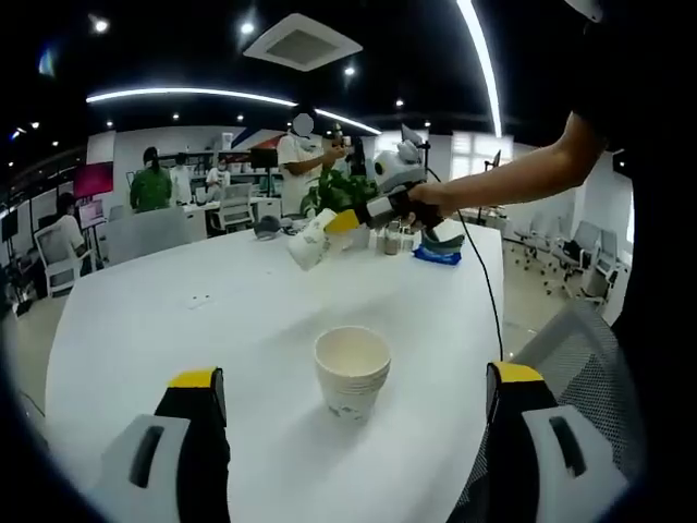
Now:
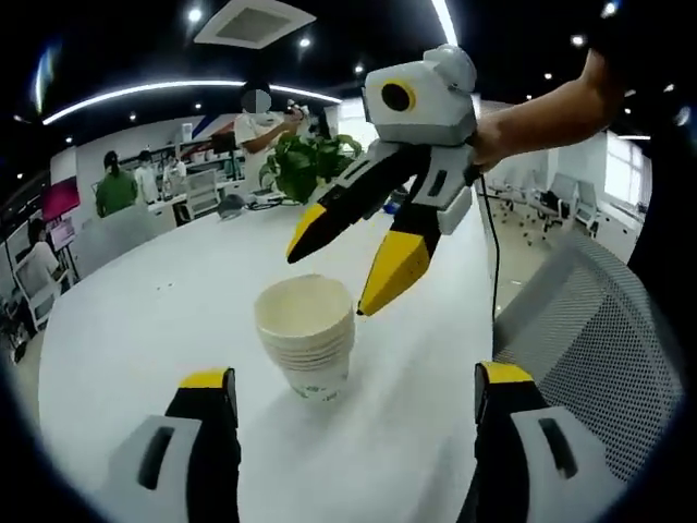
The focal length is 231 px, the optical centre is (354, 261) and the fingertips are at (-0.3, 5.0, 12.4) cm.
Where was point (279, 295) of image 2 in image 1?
[336, 338]
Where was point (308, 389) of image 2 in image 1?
[343, 409]
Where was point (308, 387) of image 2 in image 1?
[343, 408]
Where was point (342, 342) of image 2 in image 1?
[377, 378]
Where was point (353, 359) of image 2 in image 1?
[381, 390]
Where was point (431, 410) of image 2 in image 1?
[437, 434]
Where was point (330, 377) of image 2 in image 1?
[362, 402]
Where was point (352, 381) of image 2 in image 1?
[376, 407]
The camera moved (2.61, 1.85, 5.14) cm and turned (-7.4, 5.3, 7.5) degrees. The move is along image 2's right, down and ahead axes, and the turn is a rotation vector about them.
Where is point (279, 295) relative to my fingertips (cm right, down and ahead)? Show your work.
Same point in image 1: (336, 338)
Lens distortion: small
With the camera's turn undone = (336, 338) rotated by (7.4, -5.3, -7.5) degrees = (323, 310)
Shift in x = 323 − 279 = 44 px
Pixels from centre = 323 − 354 = -31 px
Depth = (focal length × move right − pixels from centre × move ahead) / shift = (231 × 2.61 − (-31) × 5.14) / 44 = (602.91 − (-159.34)) / 44 = 762.25 / 44 = 17.3 cm
Right of the camera ≈ -5.9 cm
Down from the camera ≈ 2.7 cm
From the fingertips = (right, down, depth) − fingertips = (-5.9, 2.7, 17.3) − (-0.3, 5.0, 12.4) = (-5.6, -2.3, 4.9) cm
Is that point where the fingertips would close? no
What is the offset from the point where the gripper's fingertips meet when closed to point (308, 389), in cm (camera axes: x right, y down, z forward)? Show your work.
Same point in image 1: (343, 409)
Lens distortion: too large to triangulate
Estimated depth ≈ 16.3 cm
Right of the camera ≈ -3.7 cm
Down from the camera ≈ 10.3 cm
From the fingertips = (right, down, depth) − fingertips = (-3.7, 10.3, 16.3) − (-0.3, 5.0, 12.4) = (-3.4, 5.3, 3.9) cm
Is that point where the fingertips would close? no
